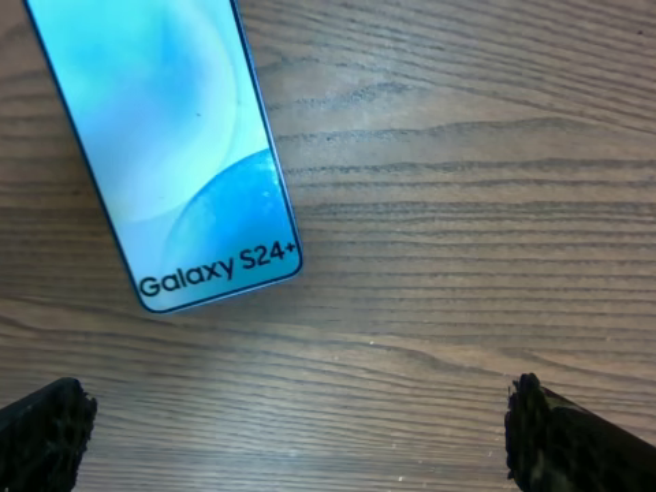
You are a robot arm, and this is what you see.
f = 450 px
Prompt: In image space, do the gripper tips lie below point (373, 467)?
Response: No.

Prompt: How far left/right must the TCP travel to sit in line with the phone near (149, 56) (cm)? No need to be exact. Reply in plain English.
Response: 6 centimetres to the left or so.

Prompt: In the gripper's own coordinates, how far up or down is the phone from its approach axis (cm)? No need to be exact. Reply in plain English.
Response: About 6 centimetres up.

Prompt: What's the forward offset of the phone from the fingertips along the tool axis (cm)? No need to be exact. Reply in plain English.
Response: Approximately 11 centimetres.

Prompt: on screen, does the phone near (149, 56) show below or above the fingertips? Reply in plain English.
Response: In the picture, the phone near (149, 56) is above the fingertips.

